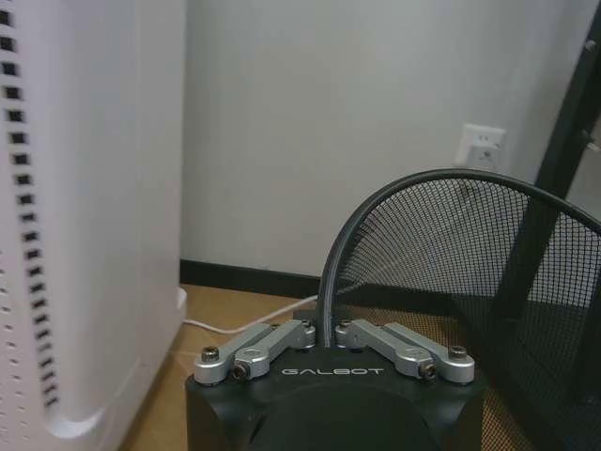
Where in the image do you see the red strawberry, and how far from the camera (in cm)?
red strawberry not visible
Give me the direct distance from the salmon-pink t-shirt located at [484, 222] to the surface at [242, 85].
no salmon-pink t-shirt visible
Distance of the black baseboard located at [249, 278] from the lens?
83.0 cm
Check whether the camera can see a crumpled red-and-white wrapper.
no
Give a pixel on a pale wall, and its distance along the optical axis in cm.
[329, 123], 72.7 cm
